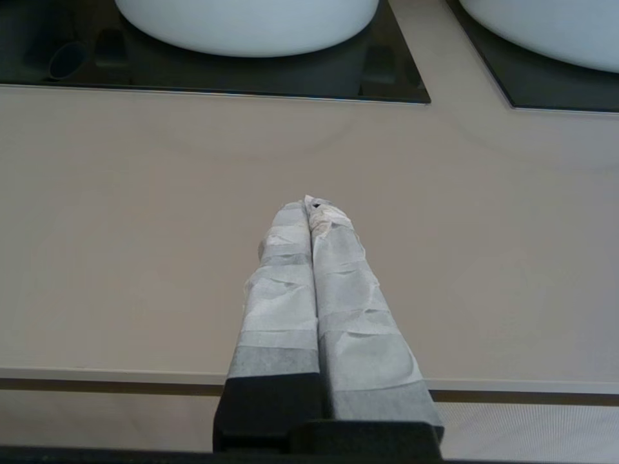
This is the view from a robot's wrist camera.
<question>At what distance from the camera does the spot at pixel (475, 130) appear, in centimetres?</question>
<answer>Estimated at 36.8cm.</answer>
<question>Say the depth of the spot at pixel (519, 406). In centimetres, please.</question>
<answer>Depth: 22.3cm.</answer>
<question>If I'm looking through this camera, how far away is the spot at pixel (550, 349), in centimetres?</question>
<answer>I'd say 24.2cm.</answer>
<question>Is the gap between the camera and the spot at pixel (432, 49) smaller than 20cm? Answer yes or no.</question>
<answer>no</answer>
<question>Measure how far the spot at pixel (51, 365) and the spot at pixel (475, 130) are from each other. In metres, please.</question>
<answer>Somewhere around 0.358m.</answer>
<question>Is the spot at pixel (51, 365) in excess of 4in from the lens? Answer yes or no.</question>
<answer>yes</answer>
